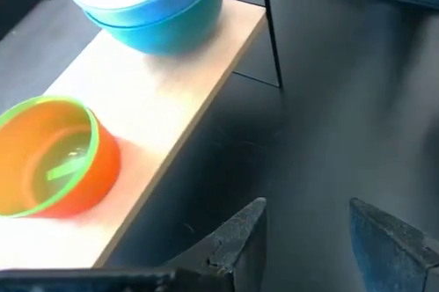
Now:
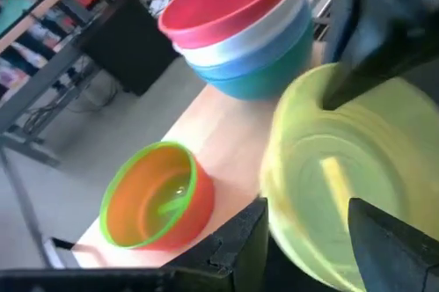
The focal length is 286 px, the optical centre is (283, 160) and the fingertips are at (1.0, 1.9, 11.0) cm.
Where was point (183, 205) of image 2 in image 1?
[82, 168]
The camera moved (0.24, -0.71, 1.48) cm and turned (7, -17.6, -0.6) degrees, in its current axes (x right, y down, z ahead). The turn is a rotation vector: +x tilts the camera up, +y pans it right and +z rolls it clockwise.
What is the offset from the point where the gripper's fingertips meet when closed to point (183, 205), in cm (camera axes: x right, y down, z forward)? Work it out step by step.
In image 1: (82, 168)
Lens distortion: small
With the camera's turn undone = (82, 168) rotated by (-7, 17.6, 0.6) degrees = (191, 198)
Shift in x = 191 - 183 = 8 px, too small to triangulate
Estimated depth ≈ 25.9 cm
Right of the camera = (x - centre x) × depth / focal length = (183 - 283) × 25.9 / 286 = -9.1 cm
Down from the camera = (y - centre y) × depth / focal length = (205 - 160) × 25.9 / 286 = 4.1 cm
Offset = (right, down, depth) - fingertips = (-9.1, 4.1, 25.9) - (1.0, 1.9, 11.0) = (-10.1, 2.2, 14.9) cm
Between the fingers? no
